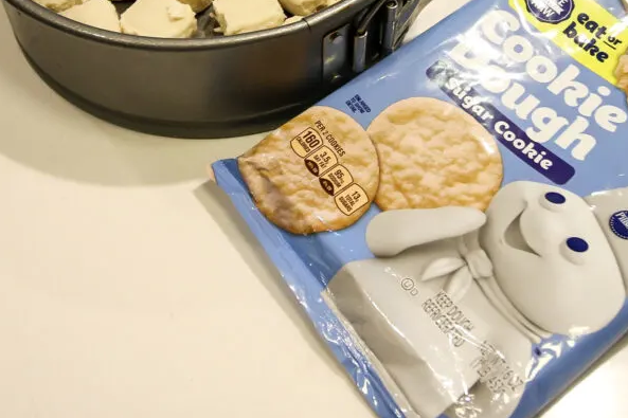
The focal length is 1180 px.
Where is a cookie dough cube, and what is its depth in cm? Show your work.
Position in the image: (160, 17)
Edges: (120, 18), (197, 18)
Size in the image = 197 - 120 = 77 px
True size ≈ 3.7 cm
Depth = focal length · true size / size in the image = 1180 · 3.7 / 77 = 56.7 cm
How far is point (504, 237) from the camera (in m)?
0.505
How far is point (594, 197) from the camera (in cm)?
51.9
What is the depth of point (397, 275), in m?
0.495
